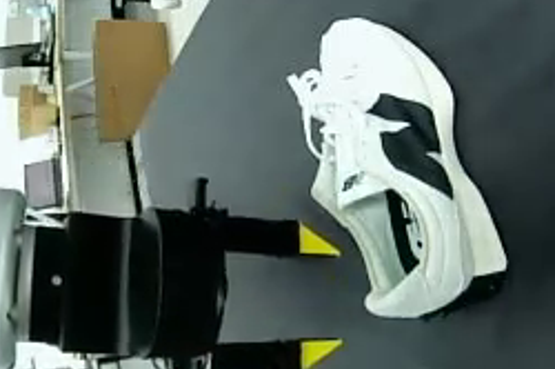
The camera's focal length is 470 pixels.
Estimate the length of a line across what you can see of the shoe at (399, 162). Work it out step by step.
True size ≈ 13.1 cm
Edge pixels: (311, 192), (454, 144)
Size in pixels = √((454 − 311)² + (192 − 144)²) = 151 px
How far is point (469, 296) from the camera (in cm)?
38.3
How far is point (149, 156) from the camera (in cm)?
112.3
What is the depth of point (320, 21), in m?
0.525
